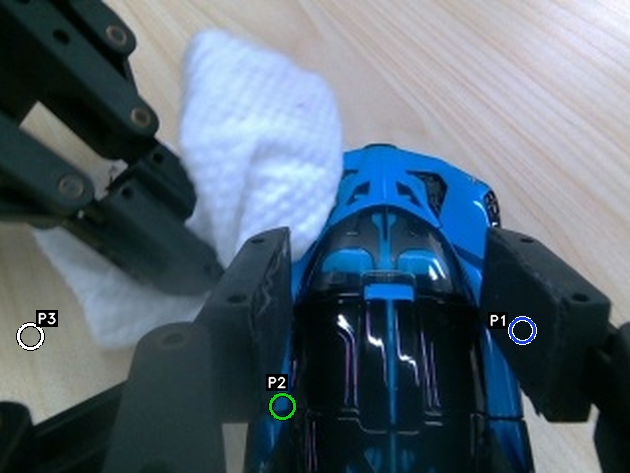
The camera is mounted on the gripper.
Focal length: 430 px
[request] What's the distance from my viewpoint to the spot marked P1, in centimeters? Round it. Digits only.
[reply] 7
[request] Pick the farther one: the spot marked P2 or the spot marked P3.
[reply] spot marked P3
